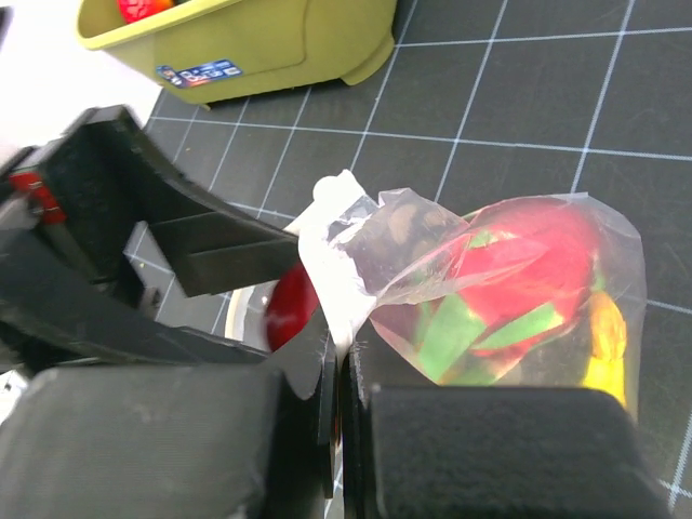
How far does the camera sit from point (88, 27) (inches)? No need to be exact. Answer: Roughly 20 inches
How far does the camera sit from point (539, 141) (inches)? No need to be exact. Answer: Roughly 14 inches
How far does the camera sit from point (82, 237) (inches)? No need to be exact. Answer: Roughly 6 inches
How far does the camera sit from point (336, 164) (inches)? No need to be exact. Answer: Roughly 18 inches
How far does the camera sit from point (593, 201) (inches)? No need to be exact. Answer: Roughly 13 inches
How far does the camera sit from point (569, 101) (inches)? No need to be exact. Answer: Roughly 14 inches
